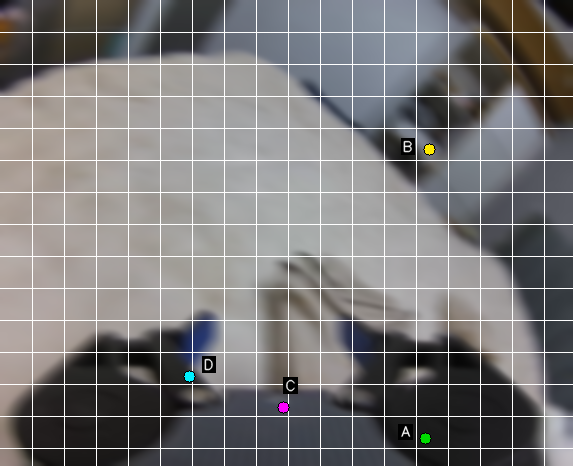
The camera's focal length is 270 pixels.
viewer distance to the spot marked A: 41 mm.
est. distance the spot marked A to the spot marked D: 63 mm.
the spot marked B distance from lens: 1931 mm.
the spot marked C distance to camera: 55 mm.
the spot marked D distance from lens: 68 mm.
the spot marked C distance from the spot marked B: 2455 mm.
